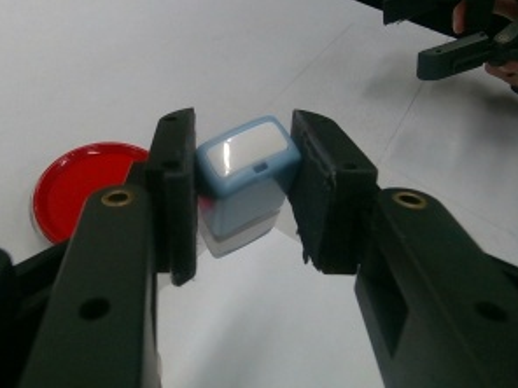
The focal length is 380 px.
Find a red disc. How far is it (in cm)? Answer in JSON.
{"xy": [91, 168], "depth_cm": 21.7}
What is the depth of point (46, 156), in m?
0.235
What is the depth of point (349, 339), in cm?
18.6
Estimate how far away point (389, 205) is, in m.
0.075
